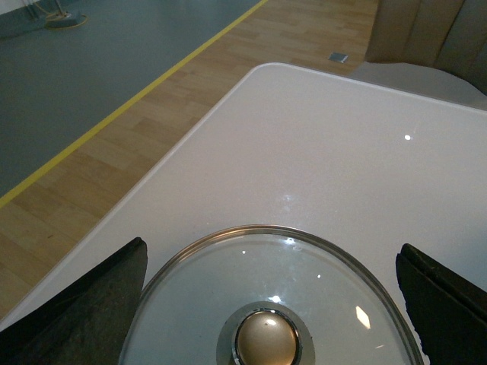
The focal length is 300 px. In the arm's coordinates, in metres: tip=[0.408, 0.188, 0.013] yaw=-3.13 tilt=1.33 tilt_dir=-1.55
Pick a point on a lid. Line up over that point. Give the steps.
Lid: pixel (253, 294)
Where the gripper would land: (258, 359)
Error right in the image ≈ 0.000 m
Error up in the image ≈ 0.074 m
Image right, in the arm's axes = (cos(yaw), sin(yaw)) = (cos(-3.13), sin(-3.13)) = (-1.000, -0.012)
Image up, in the arm's axes = (-sin(yaw), cos(yaw)) = (0.012, -1.000)
Move = error right * image right + error up * image up = 0.000 * (-1.000, -0.012) + 0.074 * (0.012, -1.000) = (0.001, -0.074) m
Goal = tip + move = (0.408, 0.188) + (0.001, -0.074) = (0.409, 0.114) m
Length of the move = sqrt(0.001^2 + (-0.074)^2) = 0.074 m
Lined up already (within 0.02 m)? 0.074 >= 0.02, so no
